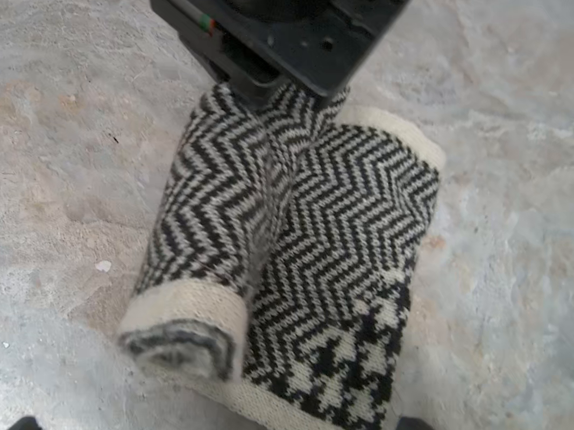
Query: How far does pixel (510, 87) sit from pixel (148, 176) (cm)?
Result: 33.8 centimetres
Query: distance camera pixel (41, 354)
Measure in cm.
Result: 18.0 centimetres
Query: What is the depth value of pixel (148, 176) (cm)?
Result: 23.2 centimetres
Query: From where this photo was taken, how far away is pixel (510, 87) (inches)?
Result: 14.8 inches
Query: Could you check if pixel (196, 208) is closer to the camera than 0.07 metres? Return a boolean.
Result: False
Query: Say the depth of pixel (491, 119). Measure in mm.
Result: 354 millimetres
